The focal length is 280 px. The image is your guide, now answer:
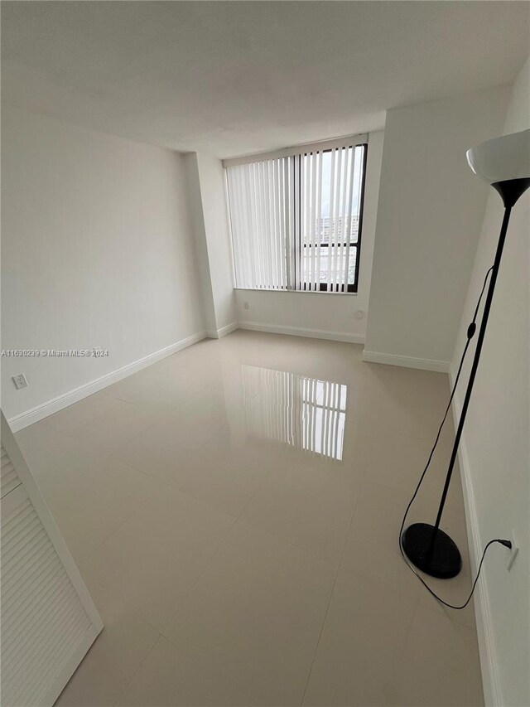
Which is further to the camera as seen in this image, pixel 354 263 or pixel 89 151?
pixel 354 263

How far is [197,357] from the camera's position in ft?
12.2

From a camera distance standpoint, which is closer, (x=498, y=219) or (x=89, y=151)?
(x=498, y=219)

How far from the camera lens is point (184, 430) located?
232 cm

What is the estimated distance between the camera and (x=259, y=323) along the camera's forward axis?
4.52 metres

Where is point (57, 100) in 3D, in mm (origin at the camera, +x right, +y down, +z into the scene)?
(-1494, -1819, 2047)

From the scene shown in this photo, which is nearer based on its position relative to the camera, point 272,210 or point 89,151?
point 89,151

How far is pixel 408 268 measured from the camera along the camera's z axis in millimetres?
2828

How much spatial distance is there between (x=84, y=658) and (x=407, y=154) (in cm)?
377

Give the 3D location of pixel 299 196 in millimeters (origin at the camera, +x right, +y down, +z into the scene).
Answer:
(434, -1977, 3590)

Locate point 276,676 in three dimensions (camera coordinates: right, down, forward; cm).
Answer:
(4, 115, 101)

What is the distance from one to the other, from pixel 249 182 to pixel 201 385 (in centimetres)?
281

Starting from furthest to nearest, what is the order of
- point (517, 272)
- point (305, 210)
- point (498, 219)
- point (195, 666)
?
1. point (305, 210)
2. point (498, 219)
3. point (517, 272)
4. point (195, 666)

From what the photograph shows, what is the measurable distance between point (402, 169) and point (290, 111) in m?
1.10

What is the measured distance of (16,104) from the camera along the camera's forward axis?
206 cm

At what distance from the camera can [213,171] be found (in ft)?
12.3

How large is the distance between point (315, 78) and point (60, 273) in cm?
253

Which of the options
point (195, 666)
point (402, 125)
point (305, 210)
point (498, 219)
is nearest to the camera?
point (195, 666)

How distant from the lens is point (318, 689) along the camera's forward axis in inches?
38.5

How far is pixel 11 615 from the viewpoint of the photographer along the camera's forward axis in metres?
0.80

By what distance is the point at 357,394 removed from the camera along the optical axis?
2.68 meters

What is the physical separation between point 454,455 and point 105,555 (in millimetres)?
1692

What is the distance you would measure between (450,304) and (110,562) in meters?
3.27
